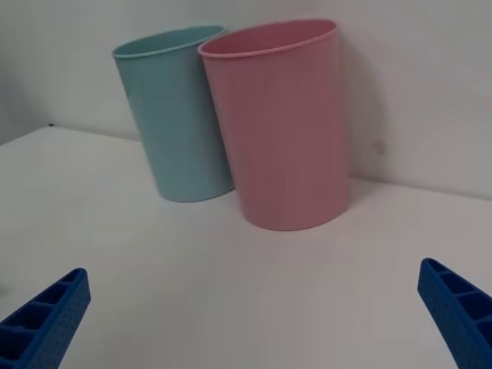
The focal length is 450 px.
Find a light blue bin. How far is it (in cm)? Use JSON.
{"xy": [175, 112], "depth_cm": 58.5}
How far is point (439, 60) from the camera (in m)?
0.496
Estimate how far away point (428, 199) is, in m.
0.549
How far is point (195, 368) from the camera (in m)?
0.386
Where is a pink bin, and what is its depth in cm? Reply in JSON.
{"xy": [281, 123], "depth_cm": 47.9}
